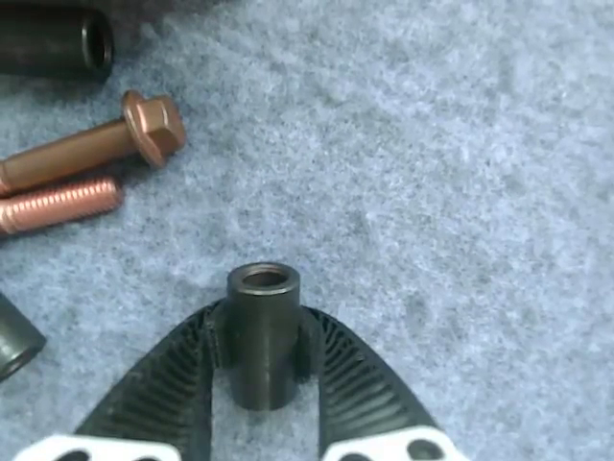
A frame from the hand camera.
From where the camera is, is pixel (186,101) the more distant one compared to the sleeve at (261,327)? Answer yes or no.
yes
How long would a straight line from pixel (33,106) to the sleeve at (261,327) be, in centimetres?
9.7
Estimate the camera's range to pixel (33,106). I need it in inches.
5.2
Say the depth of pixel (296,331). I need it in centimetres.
11.0
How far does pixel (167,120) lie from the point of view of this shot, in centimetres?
11.8
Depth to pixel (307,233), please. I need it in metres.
0.133
